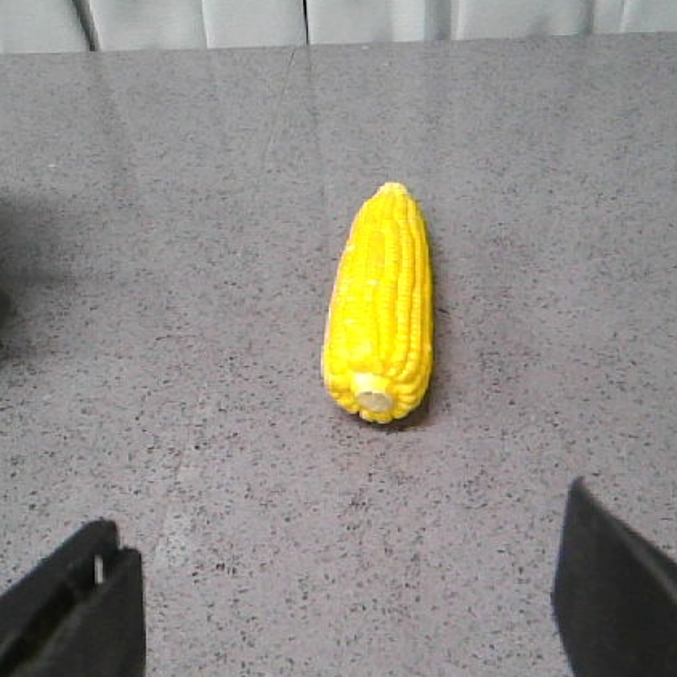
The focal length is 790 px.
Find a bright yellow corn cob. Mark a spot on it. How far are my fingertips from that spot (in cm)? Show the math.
Where the fingertips would meet: pixel (348, 571), depth ≈ 11.7 cm
Bright yellow corn cob: pixel (377, 345), depth ≈ 35.2 cm
Ahead = object depth - fingertip depth = 35.2 - 11.7 = 23.5 cm
Right of the fingertips ≈ 1.9 cm
Down from the fingertips ≈ -3.6 cm
Straight-line distance = sqrt(ahead^2 + right^2 + down^2) = sqrt(23.5^2 + 1.9^2 + (-3.6)^2) = 23.8 cm
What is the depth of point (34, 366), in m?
0.42
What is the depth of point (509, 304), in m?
0.43
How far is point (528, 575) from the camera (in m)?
0.32
